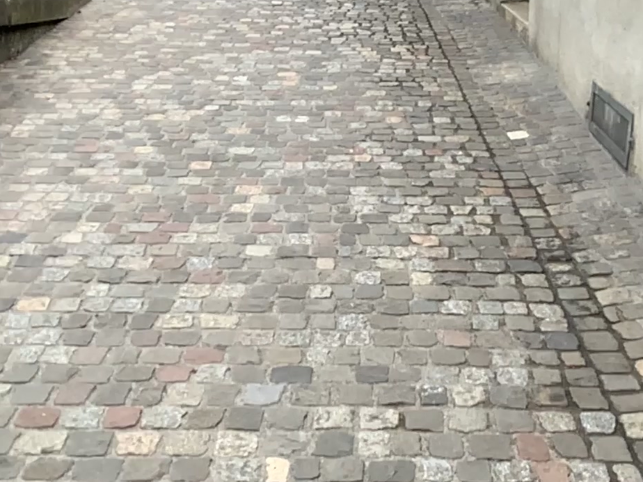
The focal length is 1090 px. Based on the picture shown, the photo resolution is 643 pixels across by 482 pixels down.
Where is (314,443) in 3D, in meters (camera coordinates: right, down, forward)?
(-0.02, 0.47, 2.63)

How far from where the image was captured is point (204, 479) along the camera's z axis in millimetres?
2507

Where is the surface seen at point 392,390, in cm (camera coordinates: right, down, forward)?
(18, 38, 286)

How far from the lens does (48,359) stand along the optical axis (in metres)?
3.01

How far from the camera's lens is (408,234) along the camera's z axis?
153 inches

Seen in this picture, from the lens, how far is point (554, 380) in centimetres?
290

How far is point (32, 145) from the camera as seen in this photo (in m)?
4.81

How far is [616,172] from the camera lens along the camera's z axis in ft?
14.1

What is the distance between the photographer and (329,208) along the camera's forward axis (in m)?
4.13

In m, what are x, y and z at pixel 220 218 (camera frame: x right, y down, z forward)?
(-0.37, -0.08, 4.03)

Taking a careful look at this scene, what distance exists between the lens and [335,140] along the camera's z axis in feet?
16.3

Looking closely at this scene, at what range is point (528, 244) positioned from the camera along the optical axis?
148 inches
